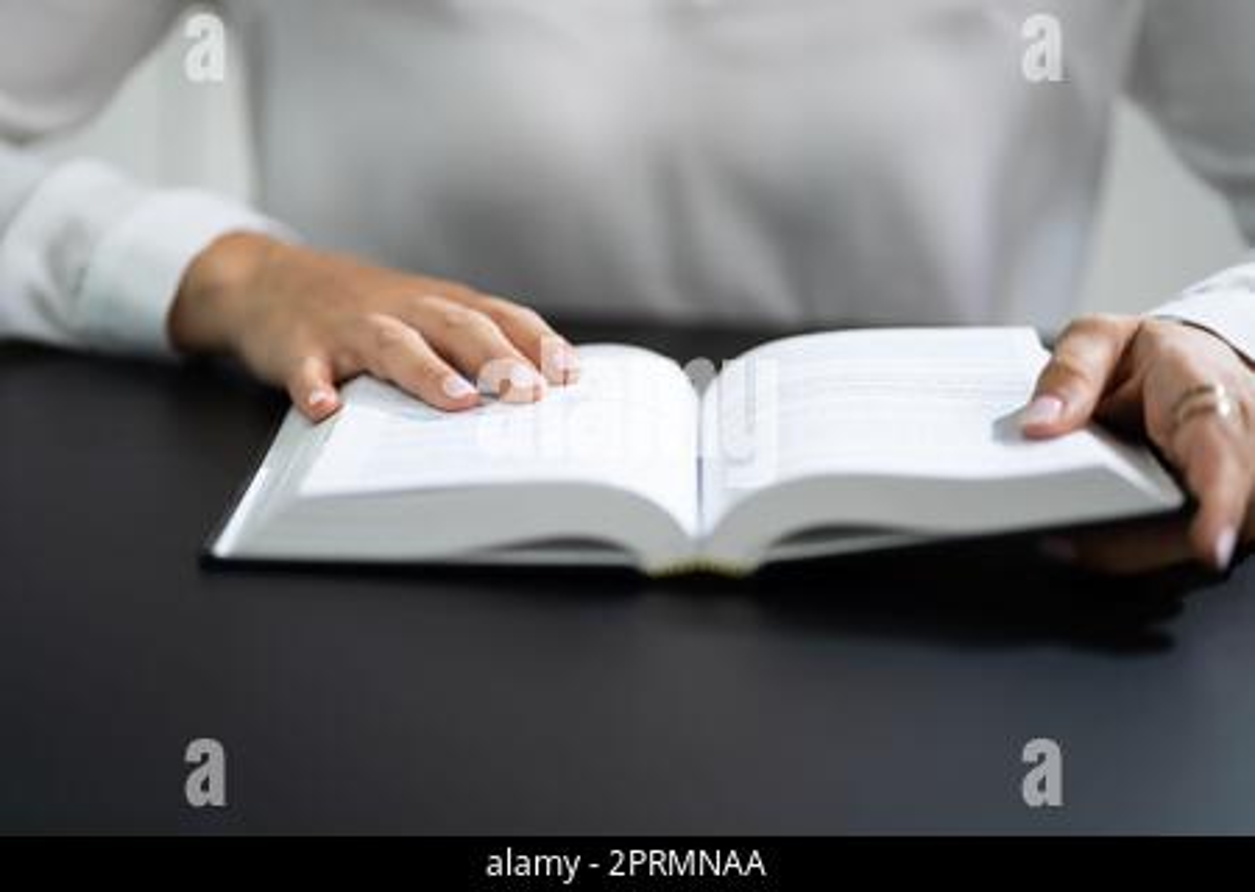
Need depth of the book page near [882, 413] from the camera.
about 88.0 centimetres
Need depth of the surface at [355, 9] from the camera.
about 122.2 centimetres
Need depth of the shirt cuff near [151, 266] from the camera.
about 108.6 centimetres
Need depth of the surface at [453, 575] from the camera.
about 85.0 centimetres
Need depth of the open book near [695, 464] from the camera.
about 88.5 centimetres
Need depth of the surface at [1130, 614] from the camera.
about 83.5 centimetres
